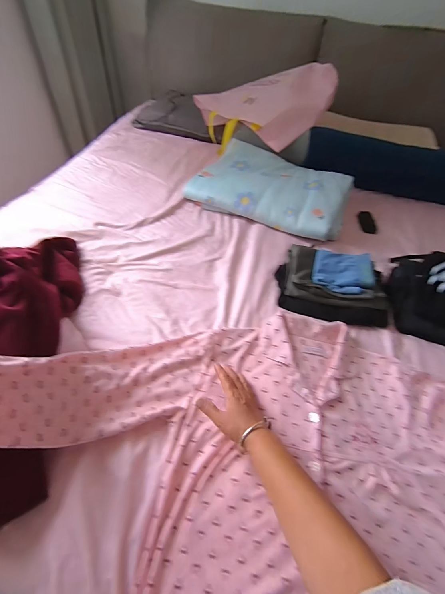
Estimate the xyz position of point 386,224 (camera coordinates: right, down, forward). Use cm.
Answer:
(58.9, -26.2, 99.6)

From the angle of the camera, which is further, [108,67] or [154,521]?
[108,67]

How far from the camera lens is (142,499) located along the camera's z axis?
42.7 cm

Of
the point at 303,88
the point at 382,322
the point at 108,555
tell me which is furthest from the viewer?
the point at 303,88

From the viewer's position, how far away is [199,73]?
1392mm

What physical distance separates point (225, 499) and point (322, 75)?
56.15 inches

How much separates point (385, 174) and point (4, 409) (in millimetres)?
1403

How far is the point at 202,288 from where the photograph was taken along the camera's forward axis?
2.324 feet

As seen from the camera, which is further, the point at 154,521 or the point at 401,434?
the point at 401,434

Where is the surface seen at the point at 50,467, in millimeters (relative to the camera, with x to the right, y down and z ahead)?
(-274, 271, 441)

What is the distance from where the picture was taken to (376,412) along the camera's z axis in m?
0.548

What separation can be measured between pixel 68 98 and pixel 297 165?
4.297 feet

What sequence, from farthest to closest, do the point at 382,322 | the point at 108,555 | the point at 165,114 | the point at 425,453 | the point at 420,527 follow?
the point at 165,114 > the point at 382,322 > the point at 425,453 > the point at 420,527 > the point at 108,555

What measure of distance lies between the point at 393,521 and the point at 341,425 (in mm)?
147

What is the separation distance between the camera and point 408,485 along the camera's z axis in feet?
1.532

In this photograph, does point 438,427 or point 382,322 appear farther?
point 382,322

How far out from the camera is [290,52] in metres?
1.357

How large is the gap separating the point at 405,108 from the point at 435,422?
171.3 cm

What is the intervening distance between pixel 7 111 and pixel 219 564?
191.4 centimetres

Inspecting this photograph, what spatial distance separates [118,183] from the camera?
1032 millimetres

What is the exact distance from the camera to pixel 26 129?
1.465 metres

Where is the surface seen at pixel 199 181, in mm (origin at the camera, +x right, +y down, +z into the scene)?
(-82, -406, 974)

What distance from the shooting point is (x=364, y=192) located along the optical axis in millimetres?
1149
